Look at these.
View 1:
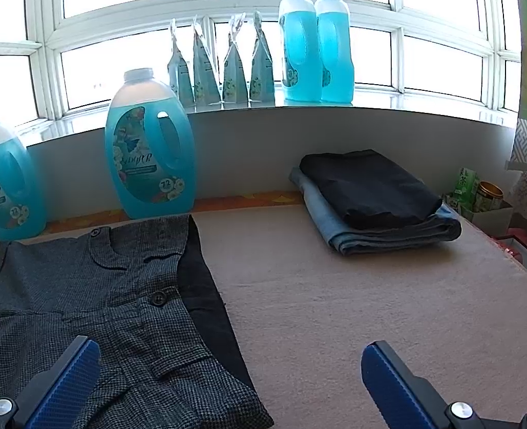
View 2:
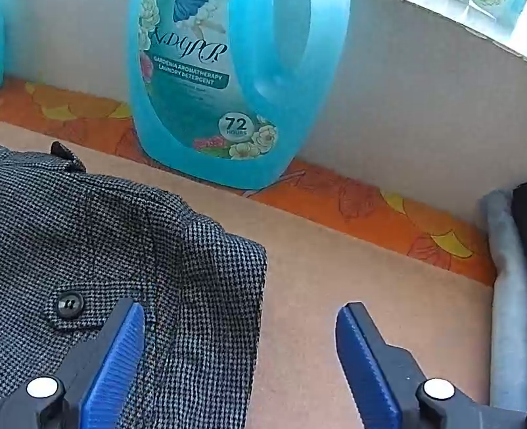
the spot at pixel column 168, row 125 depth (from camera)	31.3cm
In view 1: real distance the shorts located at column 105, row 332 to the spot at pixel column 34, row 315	10.4cm
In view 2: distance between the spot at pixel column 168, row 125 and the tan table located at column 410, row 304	23.6cm
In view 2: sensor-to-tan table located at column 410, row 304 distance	29.4cm
